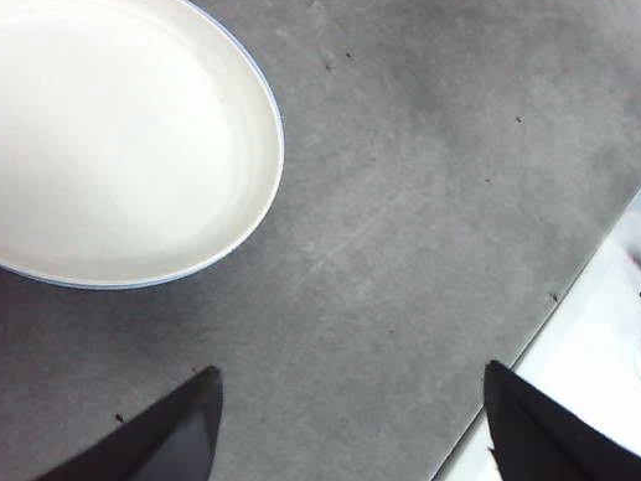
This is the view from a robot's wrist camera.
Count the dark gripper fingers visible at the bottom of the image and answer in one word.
Two
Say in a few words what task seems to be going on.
Possibly reaching toward a dish
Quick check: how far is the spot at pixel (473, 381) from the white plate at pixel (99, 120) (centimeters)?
Somewhere around 28.2 centimetres.
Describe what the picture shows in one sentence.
A shallow white dish with a thin blue rim sits on a scuffed grey surface dotted with small dark specks, with two dark gripper fingers at the bottom and a white area at the right edge.
